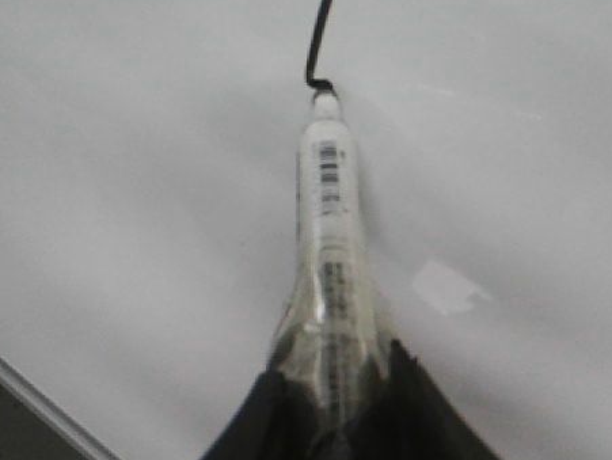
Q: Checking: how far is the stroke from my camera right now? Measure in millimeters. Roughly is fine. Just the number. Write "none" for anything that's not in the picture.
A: 179
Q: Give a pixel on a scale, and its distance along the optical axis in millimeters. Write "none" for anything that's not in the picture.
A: none
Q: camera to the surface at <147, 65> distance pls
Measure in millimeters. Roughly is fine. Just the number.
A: 217
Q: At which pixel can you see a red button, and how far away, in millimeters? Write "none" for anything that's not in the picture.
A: none
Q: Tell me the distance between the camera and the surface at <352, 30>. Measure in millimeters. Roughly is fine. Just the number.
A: 177
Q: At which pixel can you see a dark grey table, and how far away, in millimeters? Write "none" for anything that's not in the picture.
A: none
